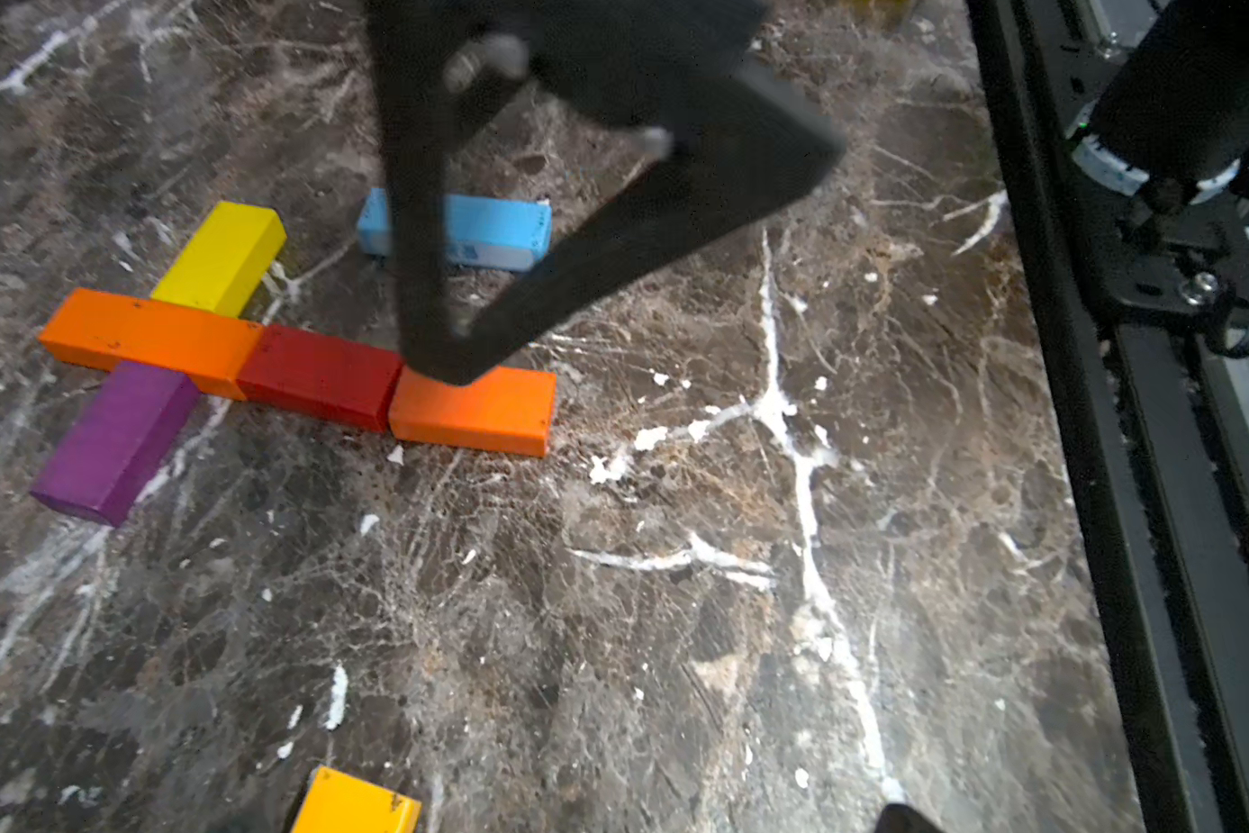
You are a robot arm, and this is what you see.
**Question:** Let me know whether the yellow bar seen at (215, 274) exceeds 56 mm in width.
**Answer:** no

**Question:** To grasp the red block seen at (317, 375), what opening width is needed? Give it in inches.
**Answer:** About 1.2 in, judging by the image.

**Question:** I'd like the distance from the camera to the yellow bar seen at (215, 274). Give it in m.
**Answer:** The depth is 0.264 m.

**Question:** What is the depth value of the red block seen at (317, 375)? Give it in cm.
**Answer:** 23.8 cm, roughly.

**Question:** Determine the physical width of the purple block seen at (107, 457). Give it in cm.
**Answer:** Probably around 3.3 cm.

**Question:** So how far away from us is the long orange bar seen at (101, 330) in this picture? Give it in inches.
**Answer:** Maybe 9.8 in.

